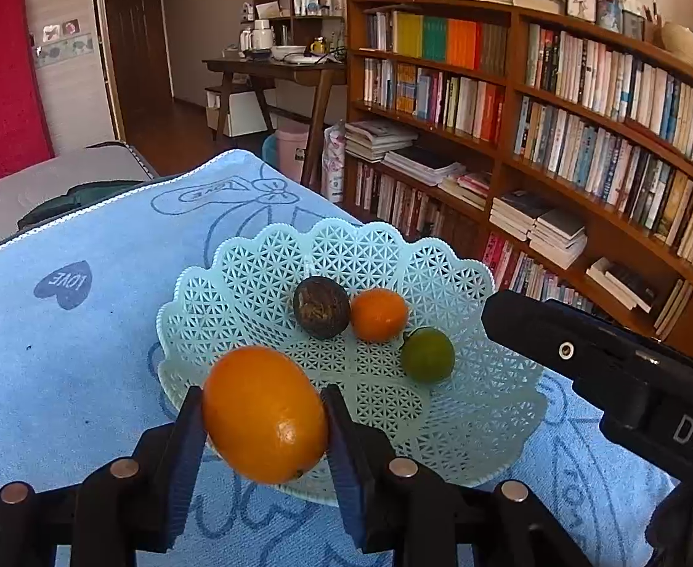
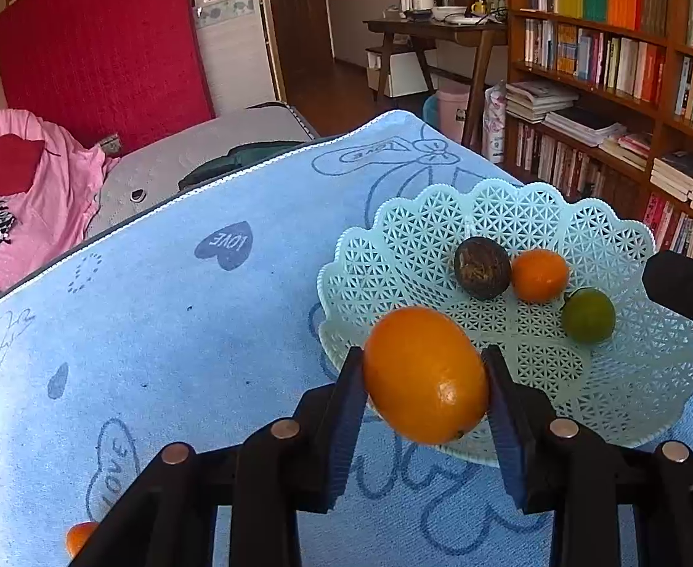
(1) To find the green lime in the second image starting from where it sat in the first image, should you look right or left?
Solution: Right
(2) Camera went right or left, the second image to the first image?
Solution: Right
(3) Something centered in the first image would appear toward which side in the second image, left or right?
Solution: Right
